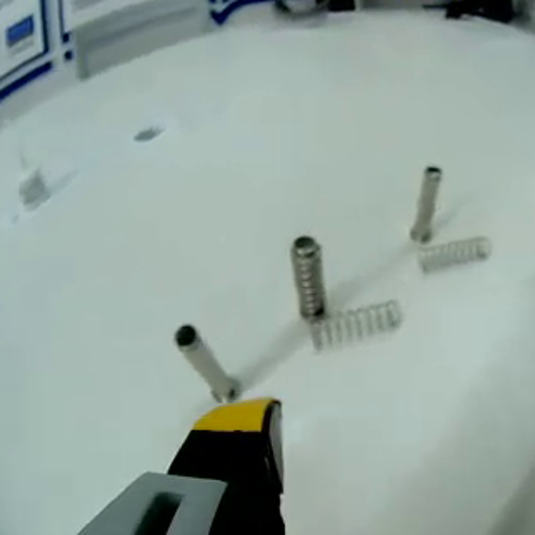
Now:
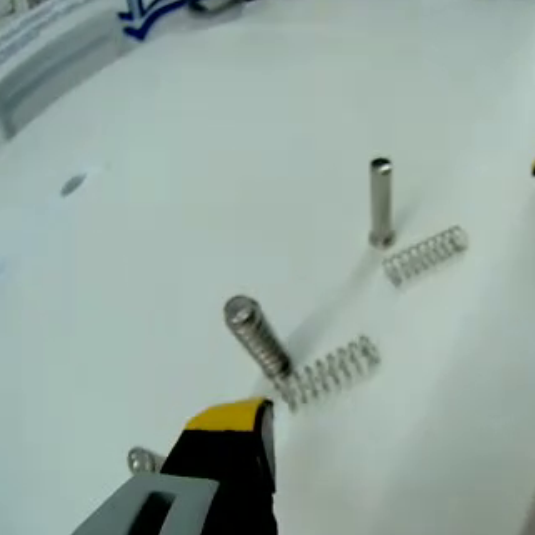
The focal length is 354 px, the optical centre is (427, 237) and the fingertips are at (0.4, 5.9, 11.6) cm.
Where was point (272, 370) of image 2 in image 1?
[309, 310]
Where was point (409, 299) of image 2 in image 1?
[433, 286]
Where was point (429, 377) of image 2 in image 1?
[437, 347]
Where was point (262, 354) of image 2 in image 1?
[309, 289]
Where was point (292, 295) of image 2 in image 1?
[336, 260]
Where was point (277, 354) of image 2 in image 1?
[318, 296]
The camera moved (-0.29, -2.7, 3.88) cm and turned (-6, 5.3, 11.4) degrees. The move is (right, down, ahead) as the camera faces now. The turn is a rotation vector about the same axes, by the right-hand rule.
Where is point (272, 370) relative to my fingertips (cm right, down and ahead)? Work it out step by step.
In image 1: (309, 310)
Lens distortion: too large to triangulate
Estimated depth: about 14.8 cm
Right of the camera: about -7.3 cm
Down from the camera: about 6.3 cm
From the fingertips = (right, down, depth) - fingertips = (-7.3, 6.3, 14.8) - (0.4, 5.9, 11.6) = (-7.7, 0.4, 3.2) cm
Between the fingers? no
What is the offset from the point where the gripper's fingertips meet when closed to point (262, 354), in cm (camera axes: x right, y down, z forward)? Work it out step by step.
In image 1: (309, 289)
Lens distortion: too large to triangulate
Estimated depth: about 13.4 cm
Right of the camera: about -7.1 cm
Down from the camera: about 5.0 cm
From the fingertips = (right, down, depth) - fingertips = (-7.1, 5.0, 13.4) - (0.4, 5.9, 11.6) = (-7.5, -0.9, 1.8) cm
Between the fingers? no
